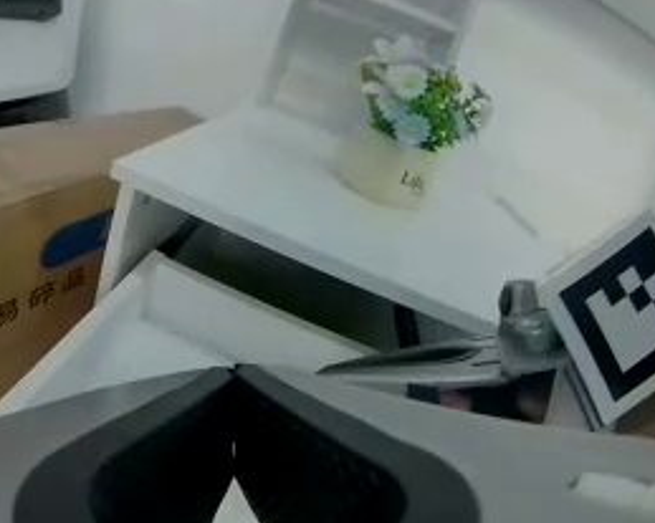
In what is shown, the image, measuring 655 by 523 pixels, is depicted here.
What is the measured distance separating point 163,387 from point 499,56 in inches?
35.33

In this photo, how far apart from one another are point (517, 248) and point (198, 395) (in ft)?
1.88

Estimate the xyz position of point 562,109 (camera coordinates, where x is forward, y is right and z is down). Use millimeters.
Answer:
(788, 547, -312)

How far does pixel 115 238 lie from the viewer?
0.32 m

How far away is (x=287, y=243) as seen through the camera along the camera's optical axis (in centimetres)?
29.5

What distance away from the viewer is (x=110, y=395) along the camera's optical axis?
8.5 cm

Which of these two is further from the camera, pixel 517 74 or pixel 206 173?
pixel 517 74

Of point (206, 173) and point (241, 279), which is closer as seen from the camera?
point (206, 173)

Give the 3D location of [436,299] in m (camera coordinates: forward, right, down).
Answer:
(0.317, 0.087, 0.031)

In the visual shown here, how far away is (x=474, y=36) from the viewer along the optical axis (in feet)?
2.36

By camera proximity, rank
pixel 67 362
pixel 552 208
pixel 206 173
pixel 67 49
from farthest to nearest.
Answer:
pixel 552 208
pixel 67 49
pixel 206 173
pixel 67 362

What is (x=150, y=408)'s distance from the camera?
0.08 m

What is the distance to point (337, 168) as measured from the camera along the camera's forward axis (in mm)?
484

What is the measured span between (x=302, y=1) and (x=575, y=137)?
2.261ft

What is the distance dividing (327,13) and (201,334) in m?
0.68

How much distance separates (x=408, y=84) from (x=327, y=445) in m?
0.37

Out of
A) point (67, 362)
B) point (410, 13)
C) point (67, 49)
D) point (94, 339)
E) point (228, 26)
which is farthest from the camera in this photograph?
point (228, 26)

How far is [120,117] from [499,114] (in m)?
0.79

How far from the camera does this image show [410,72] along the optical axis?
0.37 meters

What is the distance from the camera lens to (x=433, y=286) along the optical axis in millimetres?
336

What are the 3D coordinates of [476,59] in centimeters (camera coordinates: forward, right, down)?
(74.4, 33.8, -41.3)

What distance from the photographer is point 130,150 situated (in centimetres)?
48.4
